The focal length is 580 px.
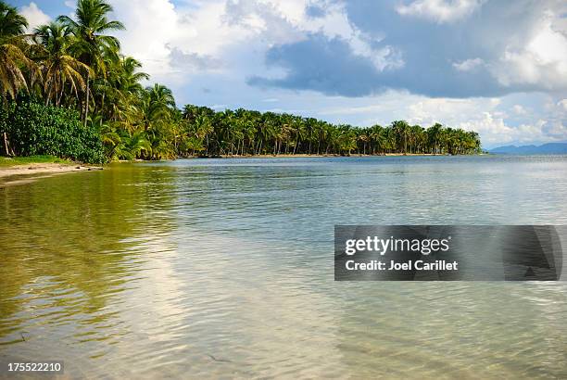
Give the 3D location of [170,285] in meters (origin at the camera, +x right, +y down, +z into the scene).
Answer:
(-1.55, 1.31, 7.89)

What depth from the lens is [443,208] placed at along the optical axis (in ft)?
63.1

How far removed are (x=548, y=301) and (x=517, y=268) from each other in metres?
2.08

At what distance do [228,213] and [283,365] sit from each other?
487 inches

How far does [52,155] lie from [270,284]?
161ft

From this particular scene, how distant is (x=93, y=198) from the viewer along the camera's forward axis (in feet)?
72.8

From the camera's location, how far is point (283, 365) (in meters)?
4.92

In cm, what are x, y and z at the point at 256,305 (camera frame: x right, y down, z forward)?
(-33, 138, 692)

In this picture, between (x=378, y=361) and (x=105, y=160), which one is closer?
(x=378, y=361)

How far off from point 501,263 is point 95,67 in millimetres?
53149

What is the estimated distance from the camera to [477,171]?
57.6 m

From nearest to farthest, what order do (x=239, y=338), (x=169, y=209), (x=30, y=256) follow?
(x=239, y=338), (x=30, y=256), (x=169, y=209)

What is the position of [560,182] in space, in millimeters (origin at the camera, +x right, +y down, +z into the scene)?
(17310, -493, 36094)

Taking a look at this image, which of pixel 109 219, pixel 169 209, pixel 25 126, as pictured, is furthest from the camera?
pixel 25 126

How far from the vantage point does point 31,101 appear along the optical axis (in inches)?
1933

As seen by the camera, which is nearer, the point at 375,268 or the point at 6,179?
the point at 375,268

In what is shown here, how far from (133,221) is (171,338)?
33.4ft

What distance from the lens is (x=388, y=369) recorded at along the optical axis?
4809 millimetres

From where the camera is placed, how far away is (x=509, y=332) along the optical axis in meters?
5.87

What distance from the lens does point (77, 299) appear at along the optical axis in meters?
7.13

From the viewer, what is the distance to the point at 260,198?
74.5 ft

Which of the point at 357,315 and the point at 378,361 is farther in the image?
the point at 357,315

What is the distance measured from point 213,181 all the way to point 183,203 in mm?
15493
